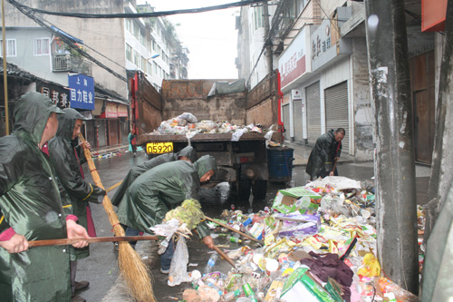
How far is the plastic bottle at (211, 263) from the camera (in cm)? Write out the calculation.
Opposite edges: (215, 253), (207, 273)
True size ≈ 22.7 cm
Apparent size = √((215 - 207)² + (273 - 253)²) = 22 px
Focal length ≈ 320 px
Distance from the camera = focal length × true size / apparent size = 320 × 22.7 / 22 = 330.2 cm
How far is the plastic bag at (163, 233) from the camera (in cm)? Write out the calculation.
Opposite edges: (152, 226), (162, 254)
True size ≈ 25.3 cm
Apparent size = √((162 - 152)² + (254 - 226)²) = 30 px
Distance from the camera = focal length × true size / apparent size = 320 × 25.3 / 30 = 269.9 cm
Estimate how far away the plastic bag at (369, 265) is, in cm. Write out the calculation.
Opposite edges: (369, 252), (369, 277)
True size ≈ 21.1 cm
Apparent size = 277 - 252 = 25 px
Distance from the camera = focal length × true size / apparent size = 320 × 21.1 / 25 = 270.1 cm
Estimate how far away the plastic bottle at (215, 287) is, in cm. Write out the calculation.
Opposite edges: (208, 282), (224, 294)
True size ≈ 17.5 cm
Apparent size = √((224 - 208)² + (294 - 282)²) = 20 px
Distance from the camera = focal length × true size / apparent size = 320 × 17.5 / 20 = 280.0 cm
